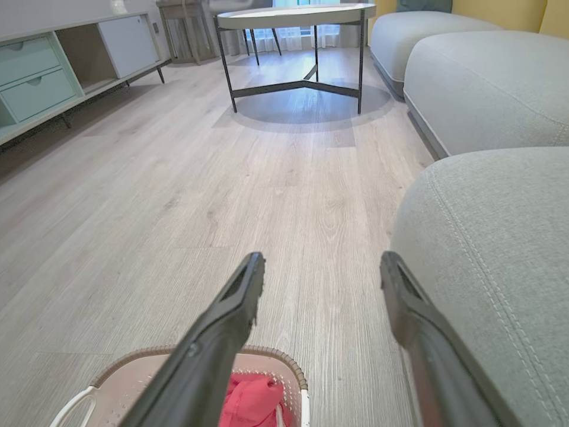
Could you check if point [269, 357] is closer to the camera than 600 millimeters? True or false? True.
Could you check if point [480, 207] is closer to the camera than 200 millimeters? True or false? False.
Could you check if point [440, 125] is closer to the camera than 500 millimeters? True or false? False.
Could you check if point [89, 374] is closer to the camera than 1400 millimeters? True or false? True.
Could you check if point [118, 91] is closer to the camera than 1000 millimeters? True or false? False.
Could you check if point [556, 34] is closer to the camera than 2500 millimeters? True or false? True.
